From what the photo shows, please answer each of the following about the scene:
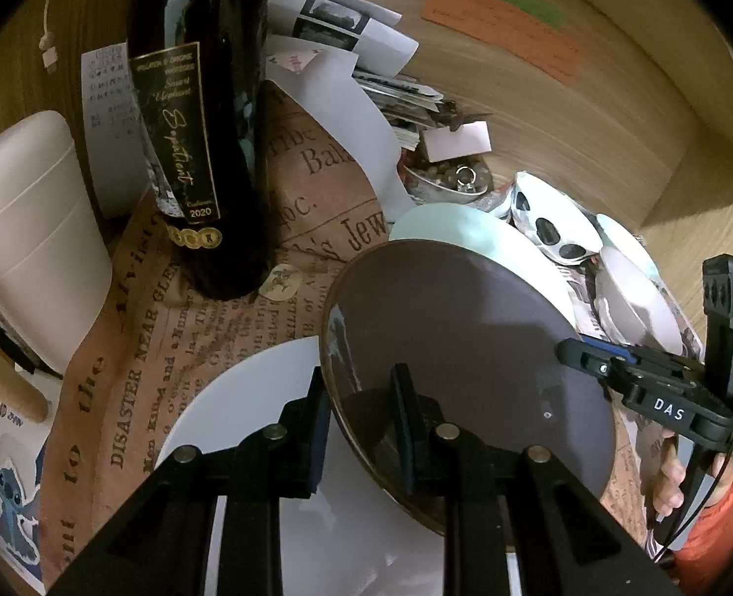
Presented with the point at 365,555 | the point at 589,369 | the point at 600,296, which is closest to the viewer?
the point at 365,555

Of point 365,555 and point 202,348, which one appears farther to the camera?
point 202,348

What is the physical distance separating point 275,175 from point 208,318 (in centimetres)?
10.7

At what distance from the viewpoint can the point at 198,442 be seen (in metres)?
0.107

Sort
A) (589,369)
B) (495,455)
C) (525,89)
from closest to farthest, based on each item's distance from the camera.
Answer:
(495,455), (589,369), (525,89)

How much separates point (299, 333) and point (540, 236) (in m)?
0.276

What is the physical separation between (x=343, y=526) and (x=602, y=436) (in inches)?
6.25

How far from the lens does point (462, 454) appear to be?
6.9 cm

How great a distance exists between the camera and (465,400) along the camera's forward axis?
149 millimetres

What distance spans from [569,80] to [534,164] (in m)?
0.141

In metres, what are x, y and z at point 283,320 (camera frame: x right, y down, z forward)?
(-0.051, 0.014, 0.182)

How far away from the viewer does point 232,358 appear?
0.159 metres

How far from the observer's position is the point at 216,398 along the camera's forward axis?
0.122m

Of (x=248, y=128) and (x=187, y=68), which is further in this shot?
(x=248, y=128)

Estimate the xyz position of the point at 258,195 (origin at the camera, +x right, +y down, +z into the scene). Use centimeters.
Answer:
(-6.3, -6.0, 16.2)

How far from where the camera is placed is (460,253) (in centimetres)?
20.5

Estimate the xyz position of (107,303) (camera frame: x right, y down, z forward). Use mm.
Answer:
(-148, 3, 126)

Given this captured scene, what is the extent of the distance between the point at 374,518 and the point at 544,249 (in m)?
0.318

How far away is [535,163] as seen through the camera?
0.347 meters

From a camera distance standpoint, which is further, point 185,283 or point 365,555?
point 185,283

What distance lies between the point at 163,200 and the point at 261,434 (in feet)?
0.429

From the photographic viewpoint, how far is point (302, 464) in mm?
71

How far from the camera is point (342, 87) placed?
0.170 m
